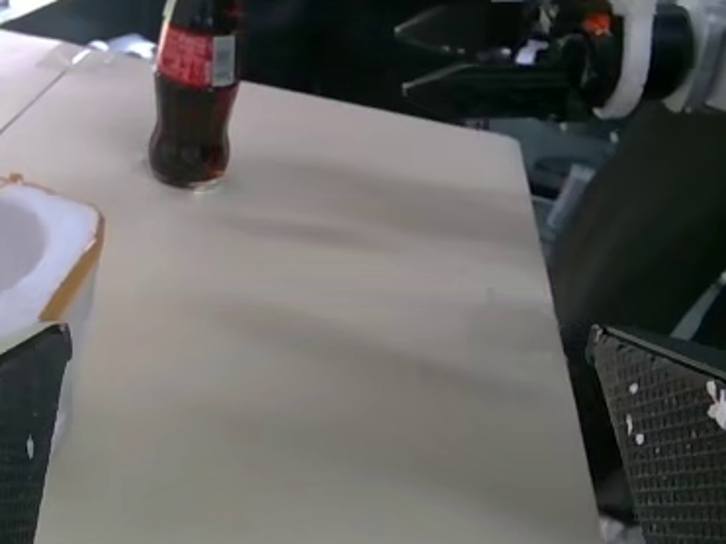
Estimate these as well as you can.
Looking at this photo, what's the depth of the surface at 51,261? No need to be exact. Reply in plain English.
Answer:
The camera depth at the surface at 51,261 is 0.28 m.
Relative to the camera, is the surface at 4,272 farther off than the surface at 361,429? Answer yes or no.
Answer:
no
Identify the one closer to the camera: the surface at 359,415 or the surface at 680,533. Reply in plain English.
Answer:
The nearer to the camera, of the surface at 359,415 and the surface at 680,533, is the surface at 680,533.
